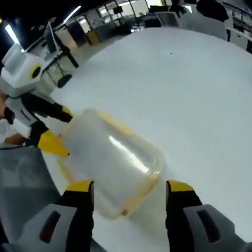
I need to know if the container at (111, 165) is closer than 4 inches to the camera.
Options: No | Yes
No
Camera distance of the spot at pixel (70, 84)?
Options: 3.3 inches | 18.4 inches | 10.4 inches | 5.8 inches
18.4 inches
closer one? the spot at pixel (61, 47) / the spot at pixel (174, 95)
Options: the spot at pixel (174, 95) | the spot at pixel (61, 47)
the spot at pixel (174, 95)
Quick one: the spot at pixel (152, 149) nearer the lens than the spot at pixel (184, 79)?
Options: Yes | No
Yes
the spot at pixel (135, 142) or the spot at pixel (162, 187) nearer to camera
Options: the spot at pixel (135, 142) | the spot at pixel (162, 187)
the spot at pixel (162, 187)
How far does the spot at pixel (152, 149) sit from the container at (111, 165)?
Options: 3.3 inches | 0.7 inches | 1.5 inches | 0.3 inches
3.3 inches
Estimate the true distance between the spot at pixel (70, 84) and the spot at pixel (174, 95).
Options: 18.2 inches | 42.3 inches | 64.5 inches | 27.8 inches
18.2 inches
how far apart the spot at pixel (61, 47) and the spot at pixel (162, 187)
Options: 58.9 inches | 37.5 inches | 23.8 inches
37.5 inches
